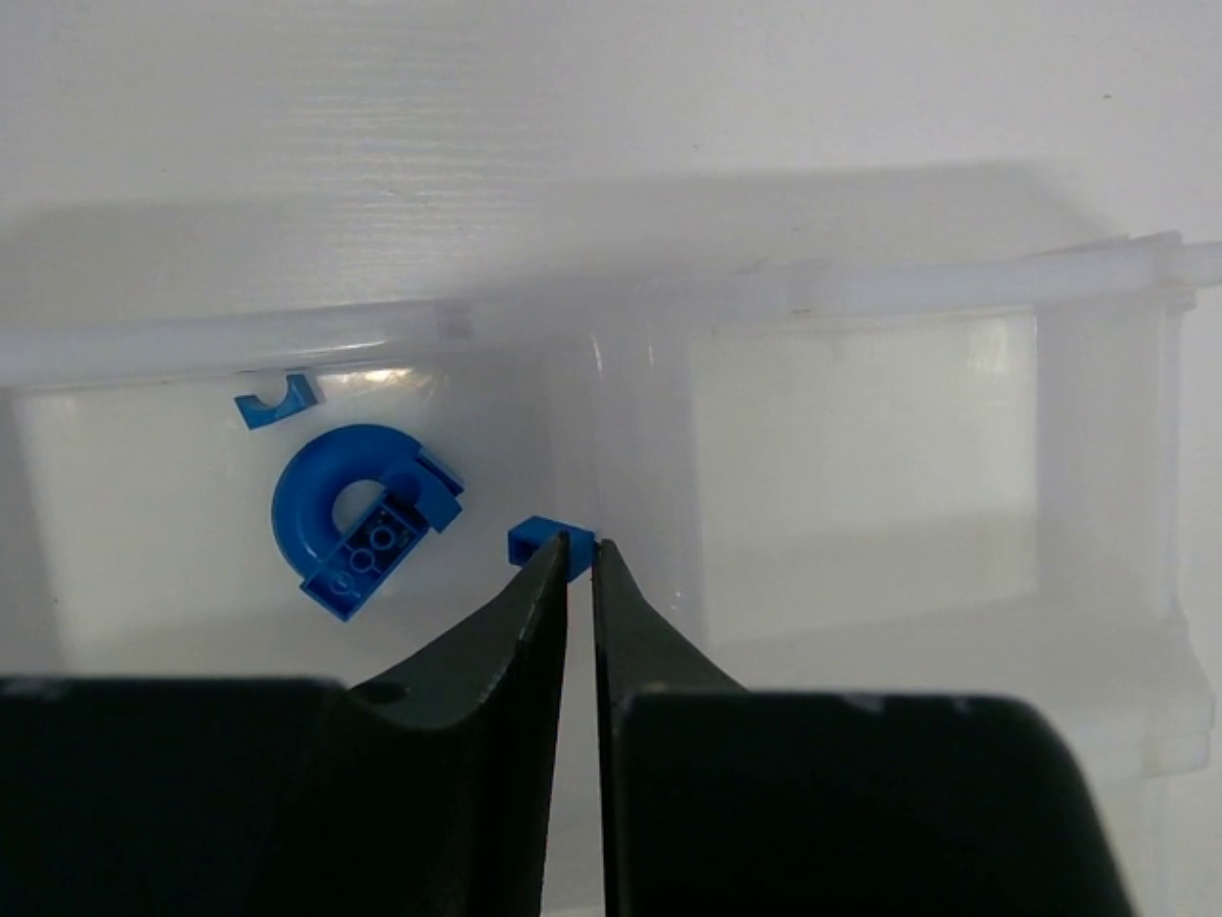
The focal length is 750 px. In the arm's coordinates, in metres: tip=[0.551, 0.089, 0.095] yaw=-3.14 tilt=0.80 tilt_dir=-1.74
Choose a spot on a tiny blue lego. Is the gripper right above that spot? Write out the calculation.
Tiny blue lego: at (524, 535)
Where the gripper would land: (547, 498)
Gap right in the picture ~ -0.008 m
Gap up in the picture ~ -0.006 m
Picture right, in the arm's axes = (cos(yaw), sin(yaw)) = (cos(-3.14), sin(-3.14)) = (-1.000, -0.002)
Picture up, in the arm's axes = (-sin(yaw), cos(yaw)) = (0.002, -1.000)
Move = gap right * picture right + gap up * picture up = -0.008 * (-1.000, -0.002) + (-0.006) * (0.002, -1.000) = (0.008, 0.006) m
Goal = tip + move = (0.551, 0.089) + (0.008, 0.006) = (0.559, 0.095) m
Distance to move = sqrt(0.008**2 + 0.006**2) = 0.010 m
Lined up (within 0.02 m)? 0.010 < 0.02, so yes
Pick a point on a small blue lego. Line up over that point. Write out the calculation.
Small blue lego: at (340, 564)
Where the gripper would land: (547, 498)
Gap right in the picture ~ -0.057 m
Gap up in the picture ~ -0.015 m
Picture right, in the arm's axes = (cos(yaw), sin(yaw)) = (cos(-3.14), sin(-3.14)) = (-1.000, -0.002)
Picture up, in the arm's axes = (-sin(yaw), cos(yaw)) = (0.002, -1.000)
Move = gap right * picture right + gap up * picture up = -0.057 * (-1.000, -0.002) + (-0.015) * (0.002, -1.000) = (0.057, 0.015) m
Goal = tip + move = (0.551, 0.089) + (0.057, 0.015) = (0.608, 0.104) m
Distance to move = sqrt(0.057**2 + 0.015**2) = 0.059 m
Lined up already (within 0.02 m)? 0.059 >= 0.02, so no
